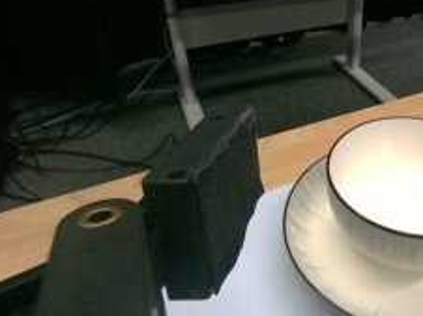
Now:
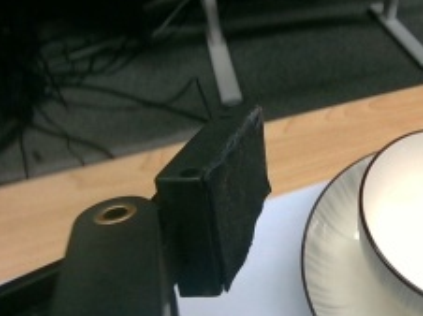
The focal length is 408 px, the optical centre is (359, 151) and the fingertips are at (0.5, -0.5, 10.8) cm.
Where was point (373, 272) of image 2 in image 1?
[350, 234]
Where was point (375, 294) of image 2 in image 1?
[349, 257]
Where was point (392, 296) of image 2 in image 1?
[367, 249]
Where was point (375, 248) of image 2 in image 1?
[352, 210]
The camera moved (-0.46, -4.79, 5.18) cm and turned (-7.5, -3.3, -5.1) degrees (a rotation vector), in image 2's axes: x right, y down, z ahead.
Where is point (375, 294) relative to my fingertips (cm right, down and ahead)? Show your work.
In image 1: (349, 257)
Lens distortion: small
Corrected for the turn = (349, 257) rotated by (7.5, 3.3, 5.1) degrees = (366, 201)
Shift in y = 201 - 294 = -93 px
Pixels from centre = 201 - 151 = 50 px
Depth = (focal length * move down - pixels from centre * move ahead) / shift = (408 * (-4.79) - 50 * 5.18) / (-93) = (-1954.32 - 259) / (-93) = -2213.32 / (-93) = 23.8 cm
Right of the camera = (x - centre x) * depth / focal length = (375 - 359) * 23.8 / 408 = 0.9 cm
Down from the camera = (y - centre y) * depth / focal length = (294 - 151) * 23.8 / 408 = 8.3 cm
From the fingertips = (right, down, depth) - fingertips = (0.9, 8.3, 23.8) - (0.5, -0.5, 10.8) = (0.4, 8.8, 13.0) cm
Between the fingers? no
